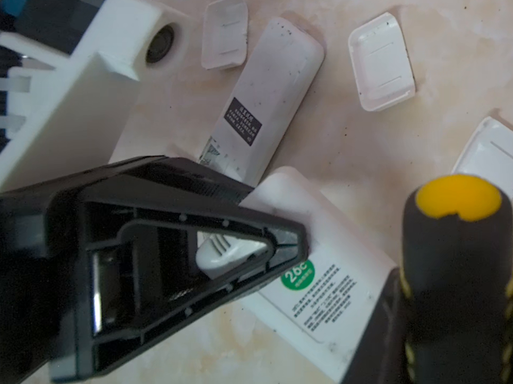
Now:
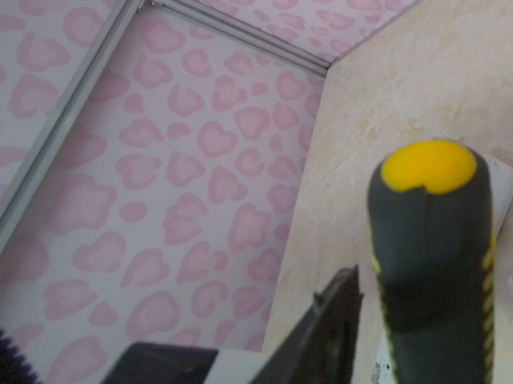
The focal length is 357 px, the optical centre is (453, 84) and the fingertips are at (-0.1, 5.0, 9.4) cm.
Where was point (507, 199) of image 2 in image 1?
[302, 83]
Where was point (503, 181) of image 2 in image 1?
[298, 59]
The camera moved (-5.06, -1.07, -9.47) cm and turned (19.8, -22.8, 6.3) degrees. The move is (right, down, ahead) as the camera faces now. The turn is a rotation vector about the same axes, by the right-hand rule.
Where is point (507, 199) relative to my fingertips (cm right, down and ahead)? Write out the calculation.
Match in image 1: (302, 83)
Lens distortion: small
Without the rotation = (302, 83) rotated by (-19.8, 22.8, -6.3) degrees = (456, 217)
Disparity in x = 456 - 507 = -51 px
Pixels from centre = 456 - 453 = 3 px
Depth = (focal length * move right - pixels from centre * move ahead) / disparity = (357 * (-5.06) - 3 * (-9.47)) / (-51) = (-1806.42 - (-28.41)) / (-51) = -1778.01 / (-51) = 34.9 cm
Right of the camera: about 5.3 cm
Down from the camera: about 10.5 cm
From the fingertips = (right, down, depth) - fingertips = (5.3, 10.5, 34.9) - (-0.1, 5.0, 9.4) = (5.4, 5.5, 25.5) cm
Would closing now pinch that exact spot? no
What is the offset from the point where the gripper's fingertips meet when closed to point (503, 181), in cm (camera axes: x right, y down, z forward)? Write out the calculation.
Match in image 1: (298, 59)
Lens distortion: small
Without the rotation = (298, 59) rotated by (-19.8, 22.8, -6.3) degrees = (452, 192)
Disparity in x = 452 - 503 = -51 px
Pixels from centre = 452 - 453 = -1 px
Depth = (focal length * move right - pixels from centre * move ahead) / disparity = (357 * (-5.06) - (-1) * (-9.47)) / (-51) = (-1806.42 - 9.47) / (-51) = -1815.89 / (-51) = 35.6 cm
Right of the camera: about 5.0 cm
Down from the camera: about 9.1 cm
From the fingertips = (right, down, depth) - fingertips = (5.0, 9.1, 35.6) - (-0.1, 5.0, 9.4) = (5.1, 4.1, 26.2) cm
Would closing now pinch that exact spot? no
